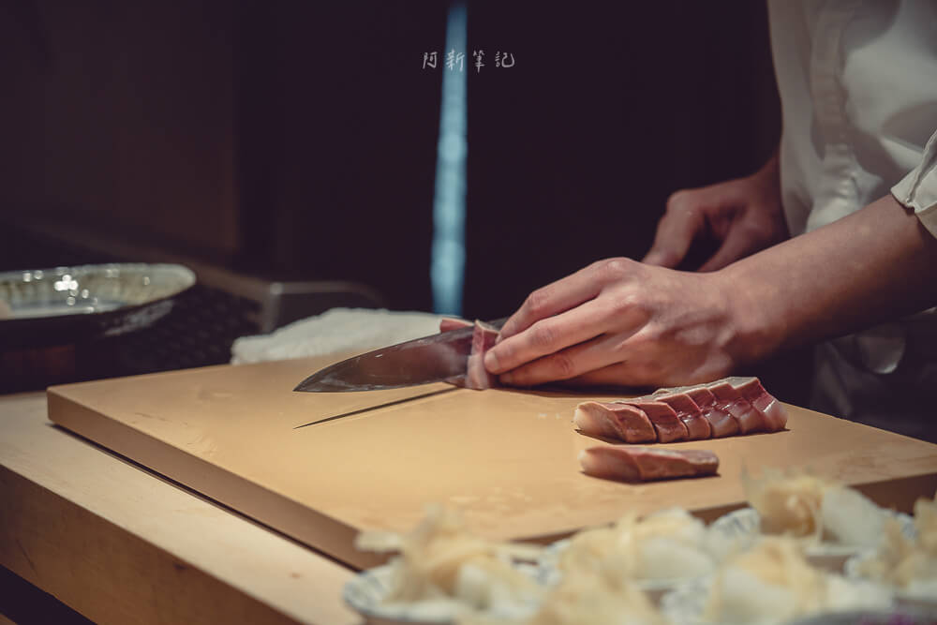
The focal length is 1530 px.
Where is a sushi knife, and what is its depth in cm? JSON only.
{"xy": [398, 364], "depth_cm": 95.3}
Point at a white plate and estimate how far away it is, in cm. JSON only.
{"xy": [813, 553], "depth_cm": 66.8}
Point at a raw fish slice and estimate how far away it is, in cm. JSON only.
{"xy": [646, 463], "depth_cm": 77.4}
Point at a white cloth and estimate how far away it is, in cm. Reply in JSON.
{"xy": [334, 334], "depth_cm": 111.3}
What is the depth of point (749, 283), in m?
0.955
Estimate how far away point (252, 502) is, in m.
0.780
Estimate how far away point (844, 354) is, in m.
1.103
